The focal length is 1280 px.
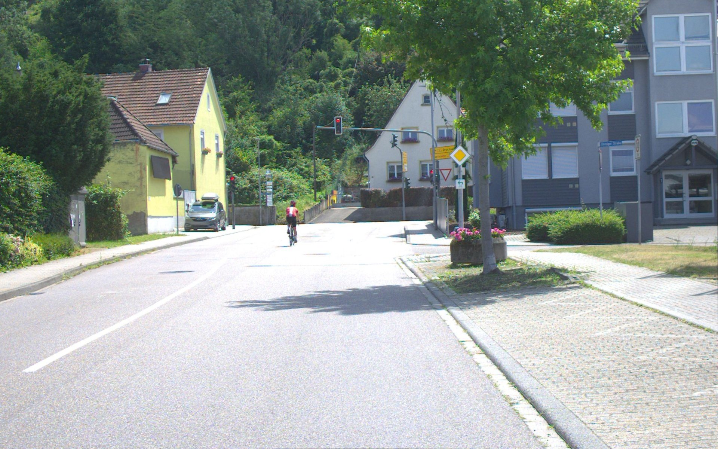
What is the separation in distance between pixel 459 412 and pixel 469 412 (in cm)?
14

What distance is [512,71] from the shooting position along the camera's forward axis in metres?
20.7

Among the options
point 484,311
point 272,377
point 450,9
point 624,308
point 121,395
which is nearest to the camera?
point 121,395

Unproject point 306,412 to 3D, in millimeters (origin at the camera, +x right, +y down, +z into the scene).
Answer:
(-362, 1388, 9290)

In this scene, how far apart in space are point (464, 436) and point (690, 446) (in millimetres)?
1533

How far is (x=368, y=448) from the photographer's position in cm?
810

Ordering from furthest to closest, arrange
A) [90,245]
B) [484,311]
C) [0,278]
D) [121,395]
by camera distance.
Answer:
[90,245] → [0,278] → [484,311] → [121,395]

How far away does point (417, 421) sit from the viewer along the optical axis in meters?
8.92

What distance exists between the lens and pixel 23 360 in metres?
12.8

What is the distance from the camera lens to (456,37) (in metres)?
21.6

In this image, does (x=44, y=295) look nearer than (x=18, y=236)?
Yes

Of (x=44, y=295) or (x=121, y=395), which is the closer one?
(x=121, y=395)

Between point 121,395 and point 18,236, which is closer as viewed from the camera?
point 121,395

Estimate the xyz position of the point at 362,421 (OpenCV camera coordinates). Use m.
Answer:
(0.04, 1.40, 8.94)

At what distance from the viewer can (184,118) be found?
74.7 meters

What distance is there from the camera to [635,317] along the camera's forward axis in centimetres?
1485

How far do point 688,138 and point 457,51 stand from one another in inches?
1338

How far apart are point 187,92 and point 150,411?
6866cm

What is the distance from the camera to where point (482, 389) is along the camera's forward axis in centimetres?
1049

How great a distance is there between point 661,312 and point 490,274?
806cm

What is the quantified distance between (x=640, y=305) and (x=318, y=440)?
29.3 feet

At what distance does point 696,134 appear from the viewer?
54187mm

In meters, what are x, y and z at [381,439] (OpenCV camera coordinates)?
(0.16, 1.42, 8.38)
